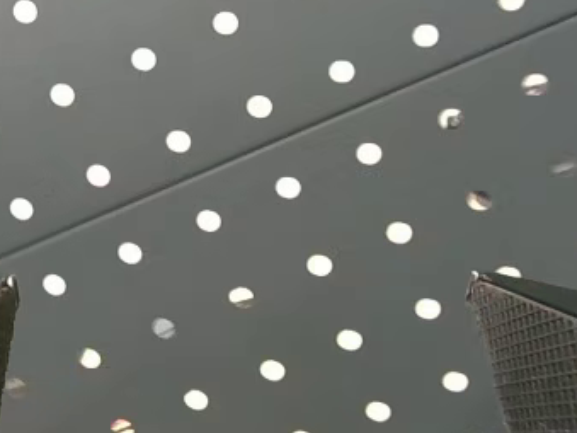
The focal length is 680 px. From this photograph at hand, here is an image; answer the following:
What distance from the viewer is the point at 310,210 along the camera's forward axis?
0.18 m

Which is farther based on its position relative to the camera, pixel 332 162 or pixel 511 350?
pixel 332 162

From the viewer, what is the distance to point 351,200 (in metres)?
0.18

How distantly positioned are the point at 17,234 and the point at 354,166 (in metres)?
0.09

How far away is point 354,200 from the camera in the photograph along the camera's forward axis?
0.18 metres

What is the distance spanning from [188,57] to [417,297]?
8.7cm

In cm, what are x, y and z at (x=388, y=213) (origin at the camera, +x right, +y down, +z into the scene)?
(2.6, 0.0, 18.1)

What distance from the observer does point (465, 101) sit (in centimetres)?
17.9

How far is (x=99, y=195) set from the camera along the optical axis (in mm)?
176

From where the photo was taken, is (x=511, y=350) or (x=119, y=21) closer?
(x=511, y=350)

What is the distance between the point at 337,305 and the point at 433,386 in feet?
0.11

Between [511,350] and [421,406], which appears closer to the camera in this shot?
[511,350]

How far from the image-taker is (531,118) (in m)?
0.18

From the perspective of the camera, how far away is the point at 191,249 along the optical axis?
179 millimetres

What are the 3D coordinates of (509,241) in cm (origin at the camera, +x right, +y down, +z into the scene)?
(5.7, 0.7, 18.3)

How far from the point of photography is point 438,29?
17.8 cm

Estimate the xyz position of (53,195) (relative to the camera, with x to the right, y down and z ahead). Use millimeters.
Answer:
(-63, -6, 175)

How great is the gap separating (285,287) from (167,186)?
41mm

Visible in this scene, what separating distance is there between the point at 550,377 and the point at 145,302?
0.12 metres

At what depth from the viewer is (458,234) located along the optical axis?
0.599 ft

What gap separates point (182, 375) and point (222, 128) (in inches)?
2.68
